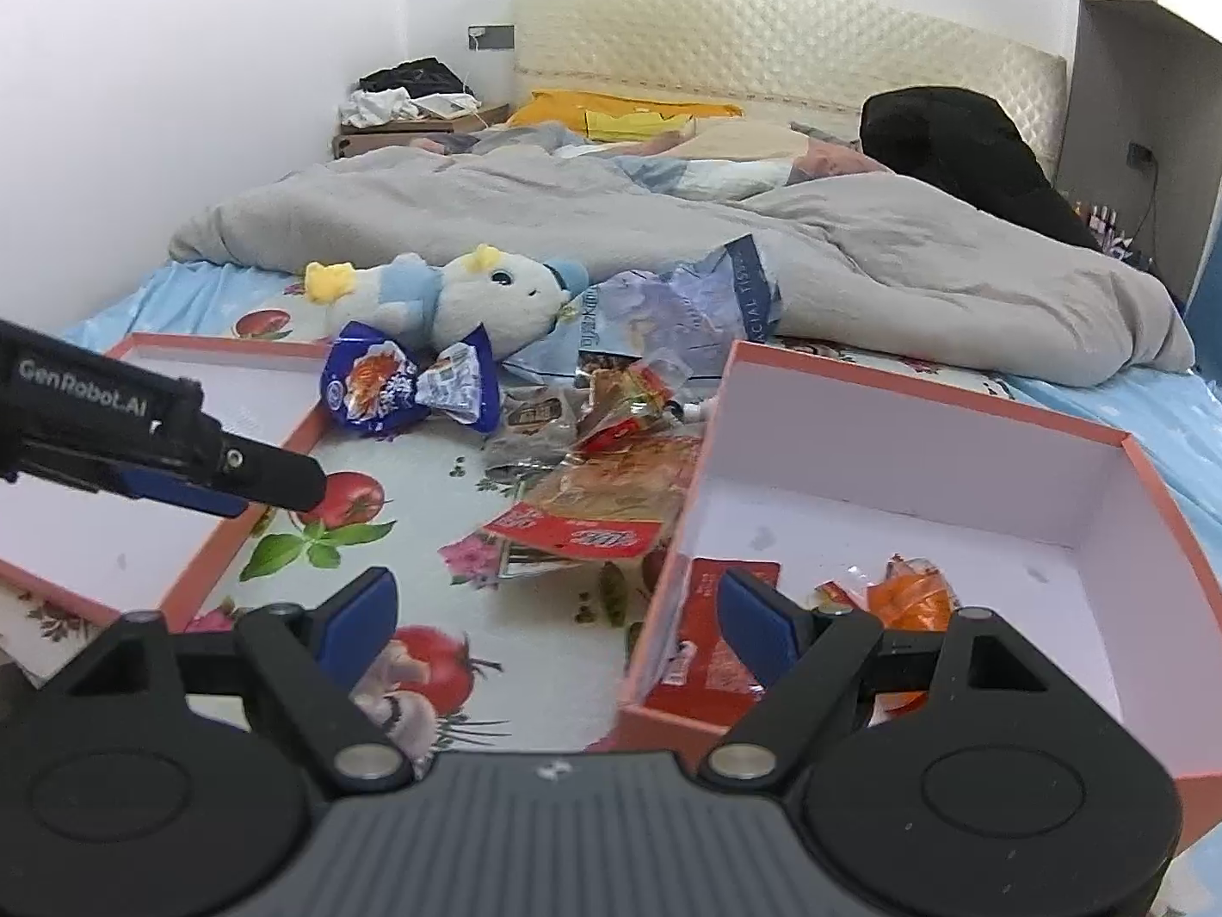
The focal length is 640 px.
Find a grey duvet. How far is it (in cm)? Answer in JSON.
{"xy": [634, 220], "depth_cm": 79.0}
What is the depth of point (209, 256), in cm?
85.8
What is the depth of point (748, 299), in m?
0.517
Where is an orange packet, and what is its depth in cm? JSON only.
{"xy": [910, 599], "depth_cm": 31.3}
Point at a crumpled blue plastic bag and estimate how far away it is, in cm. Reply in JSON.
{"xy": [677, 289], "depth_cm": 55.2}
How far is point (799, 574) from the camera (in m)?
0.398
